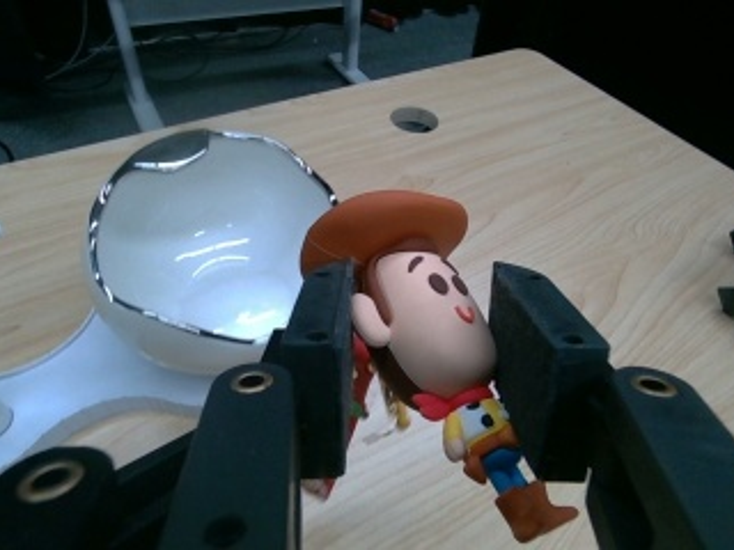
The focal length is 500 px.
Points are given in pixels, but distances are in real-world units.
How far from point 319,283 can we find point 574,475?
55 mm

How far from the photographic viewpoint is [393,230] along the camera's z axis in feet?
0.420

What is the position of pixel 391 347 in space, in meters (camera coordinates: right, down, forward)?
(0.005, 0.016, 0.109)

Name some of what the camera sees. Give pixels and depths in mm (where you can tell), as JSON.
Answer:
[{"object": "dome", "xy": [198, 246]}, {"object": "small cowboy figurine", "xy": [427, 333], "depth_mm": 101}]

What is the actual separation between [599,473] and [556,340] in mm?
20

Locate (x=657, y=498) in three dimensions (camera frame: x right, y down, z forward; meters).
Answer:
(0.032, 0.025, 0.054)

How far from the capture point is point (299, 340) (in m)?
0.075

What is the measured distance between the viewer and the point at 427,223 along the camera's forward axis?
0.129m

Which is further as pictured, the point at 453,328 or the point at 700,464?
the point at 453,328

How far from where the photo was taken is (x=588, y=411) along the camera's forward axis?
0.245 ft

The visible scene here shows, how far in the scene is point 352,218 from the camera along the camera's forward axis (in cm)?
12.4

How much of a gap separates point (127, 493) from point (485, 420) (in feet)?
0.200

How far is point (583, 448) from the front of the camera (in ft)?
0.257

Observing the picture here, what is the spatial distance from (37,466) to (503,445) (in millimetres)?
71

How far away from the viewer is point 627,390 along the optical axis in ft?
0.215

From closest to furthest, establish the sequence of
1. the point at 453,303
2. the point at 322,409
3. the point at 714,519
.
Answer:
the point at 714,519 → the point at 322,409 → the point at 453,303

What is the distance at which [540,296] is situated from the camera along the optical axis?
0.288 feet

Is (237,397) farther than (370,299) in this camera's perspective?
No
